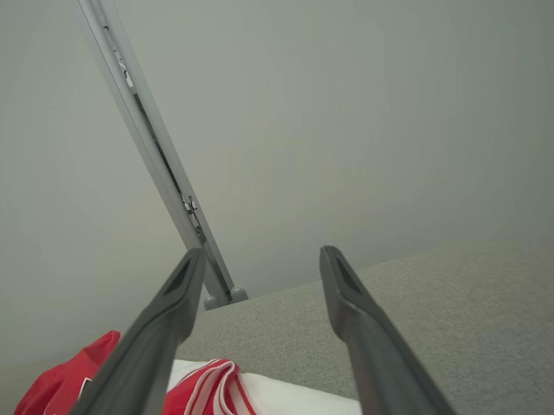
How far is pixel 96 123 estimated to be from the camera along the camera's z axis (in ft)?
1.92

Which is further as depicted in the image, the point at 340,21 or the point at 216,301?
the point at 216,301

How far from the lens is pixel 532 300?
0.26 metres

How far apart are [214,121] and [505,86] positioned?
1.820 feet

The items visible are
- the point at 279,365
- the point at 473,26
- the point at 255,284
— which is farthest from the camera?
the point at 255,284

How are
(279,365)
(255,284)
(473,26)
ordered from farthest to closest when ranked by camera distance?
(255,284) → (473,26) → (279,365)

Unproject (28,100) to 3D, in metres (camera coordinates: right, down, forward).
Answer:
(-0.519, -0.225, 0.569)

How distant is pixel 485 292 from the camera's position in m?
0.29

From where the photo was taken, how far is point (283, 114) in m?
0.58

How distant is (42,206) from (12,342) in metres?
0.48

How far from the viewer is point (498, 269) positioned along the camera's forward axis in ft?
1.04

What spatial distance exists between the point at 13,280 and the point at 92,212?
0.33m

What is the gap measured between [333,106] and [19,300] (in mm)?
939

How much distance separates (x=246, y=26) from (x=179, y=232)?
1.450ft

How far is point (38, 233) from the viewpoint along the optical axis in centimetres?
65.3

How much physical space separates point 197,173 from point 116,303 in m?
0.42

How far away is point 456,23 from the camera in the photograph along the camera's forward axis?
53.1cm

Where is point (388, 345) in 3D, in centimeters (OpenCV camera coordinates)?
(2.6, 3.3, 6.7)

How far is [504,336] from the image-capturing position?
231mm

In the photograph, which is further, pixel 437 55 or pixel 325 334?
pixel 437 55

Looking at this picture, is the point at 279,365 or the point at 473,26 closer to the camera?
the point at 279,365

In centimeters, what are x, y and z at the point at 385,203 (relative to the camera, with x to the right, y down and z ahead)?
(23.1, -0.7, 62.8)

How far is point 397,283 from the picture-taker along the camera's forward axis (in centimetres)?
34.6
